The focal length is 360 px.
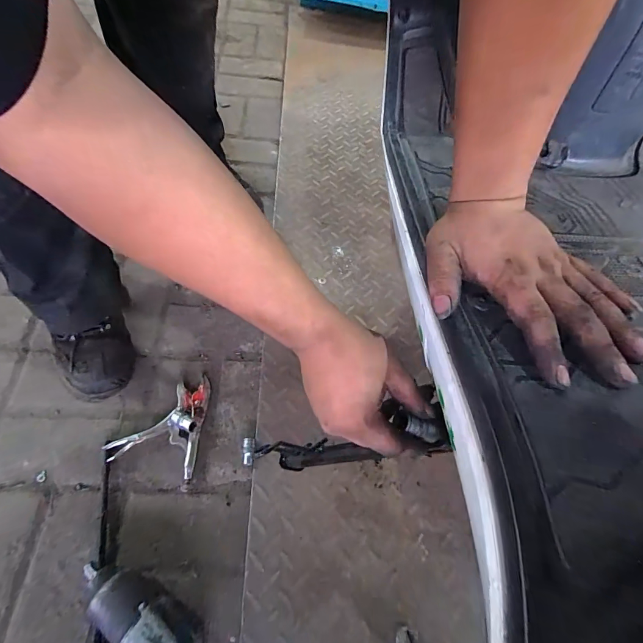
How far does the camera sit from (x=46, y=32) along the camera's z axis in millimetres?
173

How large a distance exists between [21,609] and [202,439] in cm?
28.7

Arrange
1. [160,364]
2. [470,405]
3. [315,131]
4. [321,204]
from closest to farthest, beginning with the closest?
[470,405]
[160,364]
[321,204]
[315,131]

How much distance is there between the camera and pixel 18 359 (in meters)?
0.611

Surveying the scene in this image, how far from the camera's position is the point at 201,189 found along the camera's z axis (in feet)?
0.769

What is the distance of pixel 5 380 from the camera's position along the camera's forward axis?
0.587 metres

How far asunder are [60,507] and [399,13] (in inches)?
31.03

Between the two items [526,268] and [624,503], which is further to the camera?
[526,268]

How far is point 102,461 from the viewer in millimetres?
559

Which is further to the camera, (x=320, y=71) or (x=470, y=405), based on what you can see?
(x=320, y=71)

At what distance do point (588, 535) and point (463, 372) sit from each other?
0.101m

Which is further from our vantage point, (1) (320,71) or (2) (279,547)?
(1) (320,71)

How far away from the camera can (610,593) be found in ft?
0.500

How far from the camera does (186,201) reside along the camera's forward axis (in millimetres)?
230

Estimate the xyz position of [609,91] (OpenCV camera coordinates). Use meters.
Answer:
(0.288, -0.230, 0.361)

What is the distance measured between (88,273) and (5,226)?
0.107m

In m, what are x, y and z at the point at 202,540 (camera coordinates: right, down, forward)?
(-0.170, 0.315, 0.518)

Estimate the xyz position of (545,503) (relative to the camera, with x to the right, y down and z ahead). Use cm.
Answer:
(11.1, 9.0, 17.8)

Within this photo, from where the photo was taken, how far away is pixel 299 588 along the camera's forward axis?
0.500 metres

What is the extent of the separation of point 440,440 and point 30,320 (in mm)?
708

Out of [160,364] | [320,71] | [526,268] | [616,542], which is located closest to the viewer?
[616,542]

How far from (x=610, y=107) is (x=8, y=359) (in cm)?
90.3

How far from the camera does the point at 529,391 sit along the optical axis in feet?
0.728
